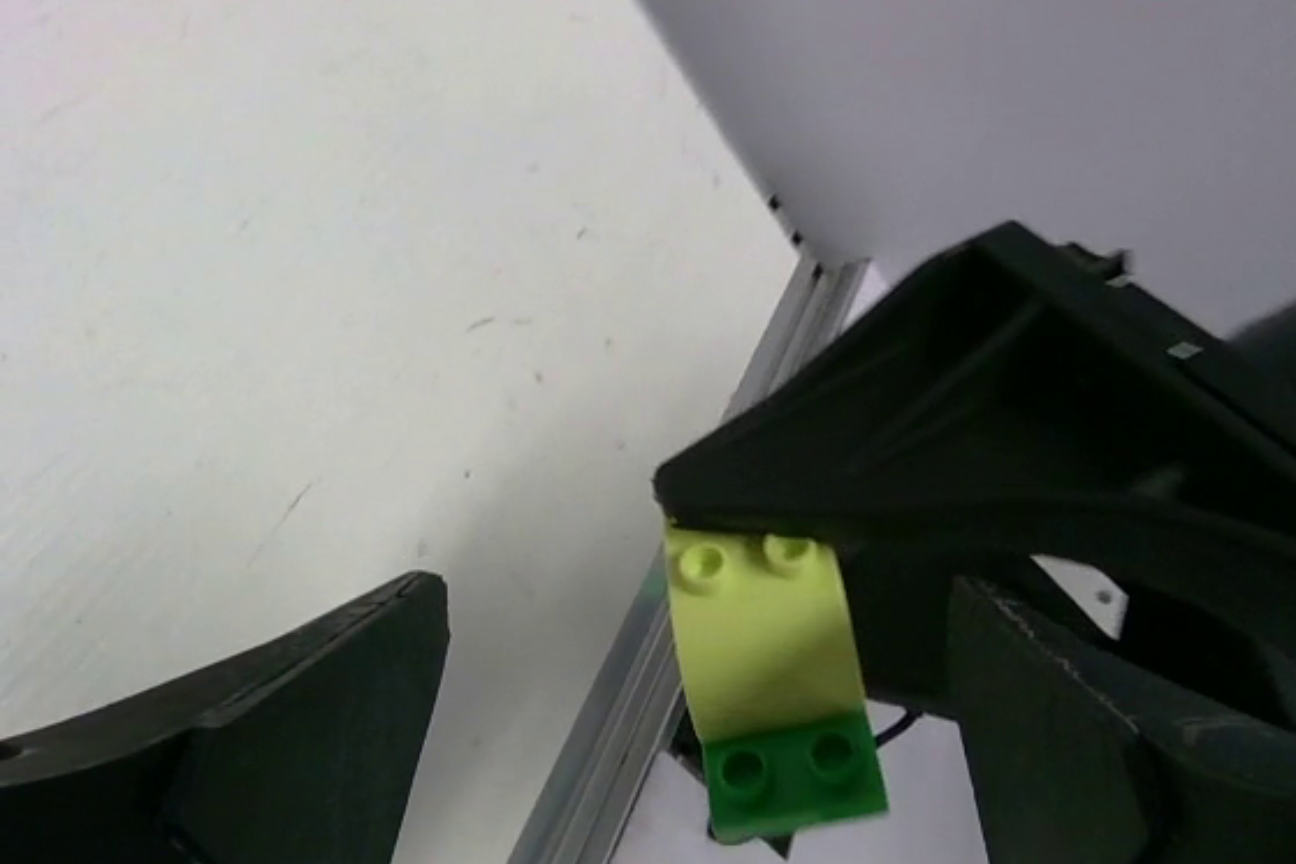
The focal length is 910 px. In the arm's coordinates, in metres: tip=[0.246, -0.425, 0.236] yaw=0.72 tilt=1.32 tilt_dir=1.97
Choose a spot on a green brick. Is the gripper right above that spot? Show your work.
Green brick: at (775, 784)
Going straight down, the gripper lands at: (169, 665)
Error right in the picture ≈ 0.024 m
Error up in the picture ≈ -0.030 m
Picture right, in the arm's axes = (cos(yaw), sin(yaw)) = (cos(0.72), sin(0.72)) = (0.752, 0.659)
Picture up, in the arm's axes = (-sin(yaw), cos(yaw)) = (-0.659, 0.752)
Move = error right · picture right + error up · picture up = 0.024 · (0.752, 0.659) + (-0.030) · (-0.659, 0.752) = (0.038, -0.007) m
Target = tip + move = (0.246, -0.425) + (0.038, -0.007) = (0.284, -0.432) m
Distance to move = √(0.038² + (-0.007)²) = 0.039 m
Lined up (within 0.02 m)? 0.039 ≥ 0.02, so no
